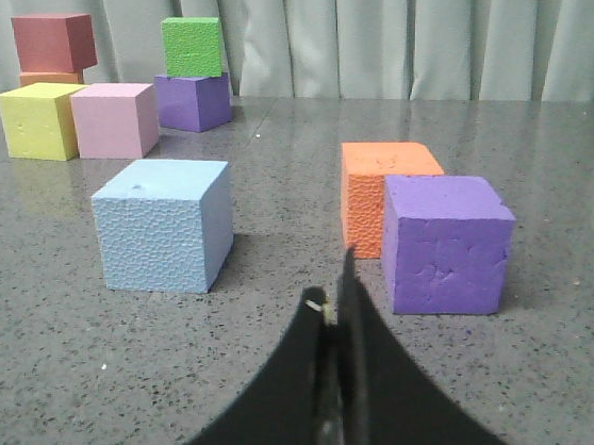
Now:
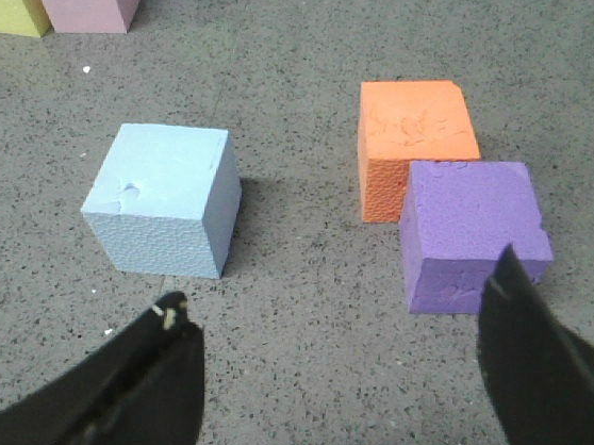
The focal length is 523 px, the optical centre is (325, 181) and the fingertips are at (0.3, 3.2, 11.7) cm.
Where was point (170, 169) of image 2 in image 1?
[174, 178]
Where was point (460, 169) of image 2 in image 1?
[428, 179]
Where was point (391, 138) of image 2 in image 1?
[367, 166]
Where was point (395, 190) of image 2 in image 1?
[374, 213]
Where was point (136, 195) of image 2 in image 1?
[142, 190]
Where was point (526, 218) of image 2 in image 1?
[488, 200]
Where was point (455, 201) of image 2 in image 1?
[425, 192]
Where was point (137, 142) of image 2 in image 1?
[147, 166]
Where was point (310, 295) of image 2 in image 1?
[295, 303]
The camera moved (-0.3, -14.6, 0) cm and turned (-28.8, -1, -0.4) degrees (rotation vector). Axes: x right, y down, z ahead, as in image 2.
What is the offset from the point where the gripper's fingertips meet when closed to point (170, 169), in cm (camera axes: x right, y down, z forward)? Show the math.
Match in image 1: (174, 178)
Lens distortion: small
Corrected for the turn = (174, 178) rotated by (28.8, 1, 0.4) degrees = (164, -111)
Disparity in y = -111 − 169 = -280 px
Pixels from centre = -111 − 181 = -292 px
Depth = (focal length × move down − pixels from centre × move ahead) ÷ disparity = (523 × (-14.6) − (-292) × 0) ÷ (-280) = (-7635.8 − 0) ÷ (-280) = -7635.8 ÷ (-280) = 27.3 cm
Right of the camera = (x − centre x) × depth ÷ focal length = (170 − 325) × 27.3 ÷ 523 = -8.1 cm
Down from the camera = (y − centre y) × depth ÷ focal length = (169 − 181) × 27.3 ÷ 523 = -0.6 cm
From the fingertips = (right, down, depth) − fingertips = (-8.1, -0.6, 27.3) − (0.3, 3.2, 11.7) = (-8.4, -3.8, 15.6) cm
Is that point where the fingertips would close? no
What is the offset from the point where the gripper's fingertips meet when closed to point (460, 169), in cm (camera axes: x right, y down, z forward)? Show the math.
Match in image 1: (428, 179)
Lens distortion: small
Corrected for the turn = (428, 179) rotated by (28.8, 1, 0.4) degrees = (454, -109)
Disparity in y = -109 − 169 = -278 px
Pixels from centre = -109 − 181 = -290 px
Depth = (focal length × move down − pixels from centre × move ahead) ÷ disparity = (523 × (-14.6) − (-290) × 0) ÷ (-278) = (-7635.8 − 0) ÷ (-278) = -7635.8 ÷ (-278) = 27.5 cm
Right of the camera = (x − centre x) × depth ÷ focal length = (460 − 325) × 27.5 ÷ 523 = 7.1 cm
Down from the camera = (y − centre y) × depth ÷ focal length = (169 − 181) × 27.5 ÷ 523 = -0.6 cm
From the fingertips = (right, down, depth) − fingertips = (7.1, -0.6, 27.5) − (0.3, 3.2, 11.7) = (6.8, -3.8, 15.8) cm
Is that point where the fingertips would close? no
